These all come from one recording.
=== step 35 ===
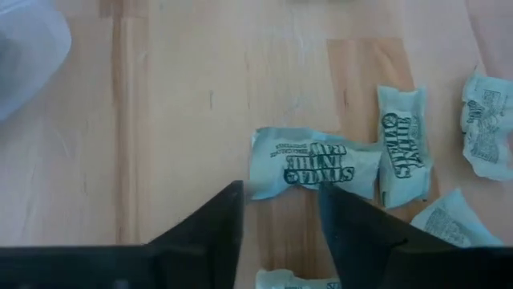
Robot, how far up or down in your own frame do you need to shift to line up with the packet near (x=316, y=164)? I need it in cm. Up by 1.1 cm.
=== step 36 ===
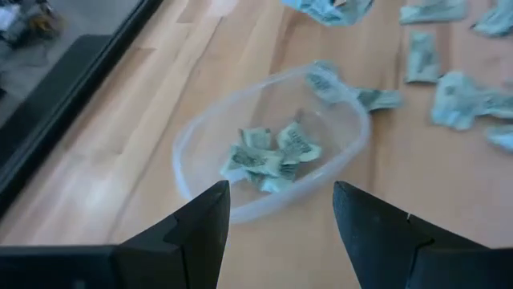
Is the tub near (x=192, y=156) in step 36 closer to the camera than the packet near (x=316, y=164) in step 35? No.
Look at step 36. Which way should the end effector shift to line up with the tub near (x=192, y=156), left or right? Left.
